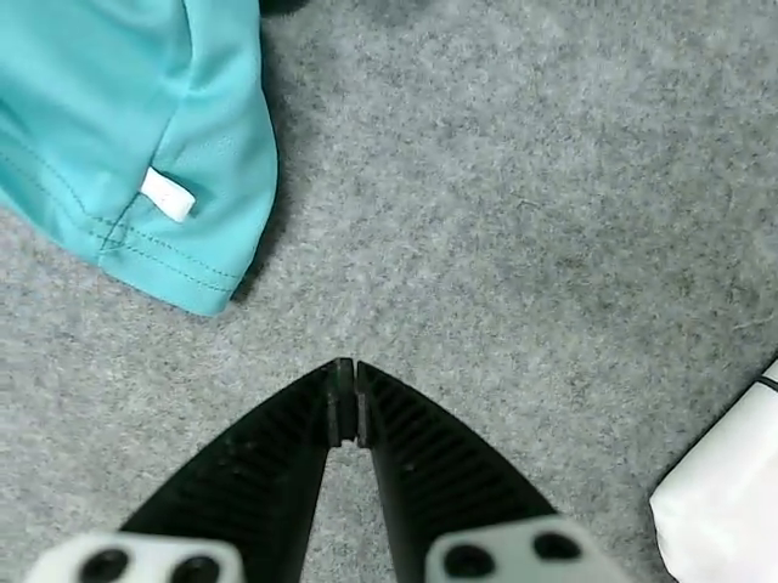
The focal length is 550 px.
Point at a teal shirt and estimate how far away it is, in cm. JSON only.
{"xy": [123, 88], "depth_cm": 17.6}
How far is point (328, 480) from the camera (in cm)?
24.7
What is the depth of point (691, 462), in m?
0.24
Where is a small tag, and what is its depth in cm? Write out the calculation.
Position in the image: (168, 194)
Edge pixels: (144, 182), (189, 210)
Size in the image = √((189 - 144)² + (210 - 182)²) = 53 px
Physical size ≈ 1.7 cm
Depth = focal length × physical size / size in the image = 550 × 1.7 / 53 = 17.6 cm
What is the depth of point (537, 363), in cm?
23.4
